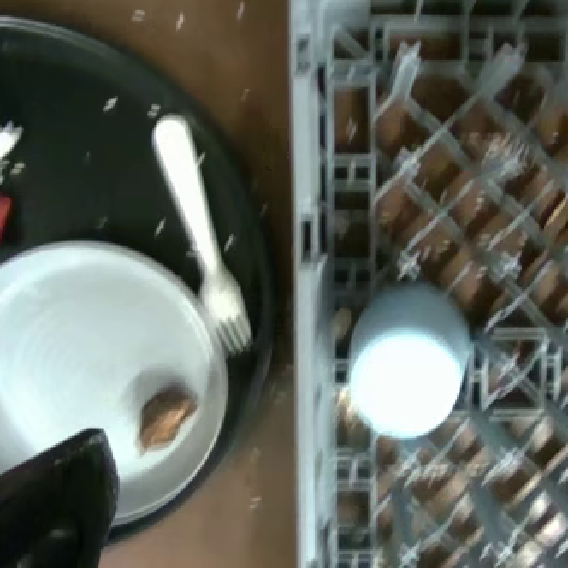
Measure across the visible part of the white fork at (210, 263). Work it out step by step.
True size ≈ 16.0 cm
Edge pixels: (164, 117), (238, 351)
Size in pixels = √((238 - 164)² + (351 - 117)²) = 245 px
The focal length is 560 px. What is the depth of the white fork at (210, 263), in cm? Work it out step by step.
Depth = focal length × true size / size in pixels = 560 × 16.0 / 245 = 36.6 cm
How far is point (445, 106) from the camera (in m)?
0.37
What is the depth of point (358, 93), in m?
0.37
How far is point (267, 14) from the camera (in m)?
0.37
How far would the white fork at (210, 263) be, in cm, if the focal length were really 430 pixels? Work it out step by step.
Depth = focal length × true size / size in pixels = 430 × 16.0 / 245 = 28.1 cm
